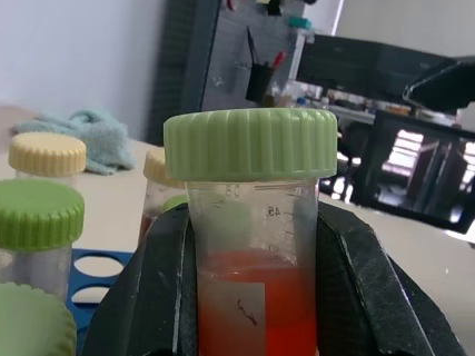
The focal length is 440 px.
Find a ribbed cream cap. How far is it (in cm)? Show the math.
Position in the image: (38, 154)
Endpoints: (9, 155), (86, 155)
Size in the image = 86 - 9 = 77 px
Real size ~ 3.4 cm
Depth = focal length * real size / size in the image = 440 * 3.4 / 77 = 19.4 cm
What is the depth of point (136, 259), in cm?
7.6
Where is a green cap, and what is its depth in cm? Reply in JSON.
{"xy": [21, 215], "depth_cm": 13.1}
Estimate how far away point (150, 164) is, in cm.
21.6
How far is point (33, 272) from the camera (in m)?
0.139
